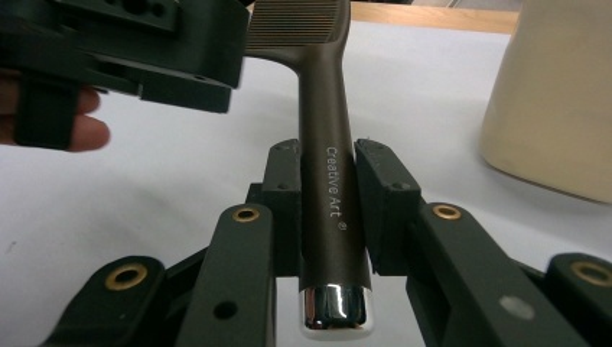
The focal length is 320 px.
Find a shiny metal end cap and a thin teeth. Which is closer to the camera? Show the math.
Shiny metal end cap: at (334, 304), depth ~ 7.5 cm
Thin teeth: at (289, 22), depth ~ 14.1 cm
Compare the depths: 7.5 < 14.1
Answer: shiny metal end cap
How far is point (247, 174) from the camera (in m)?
0.224
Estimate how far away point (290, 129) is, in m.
0.249
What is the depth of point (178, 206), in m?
0.214
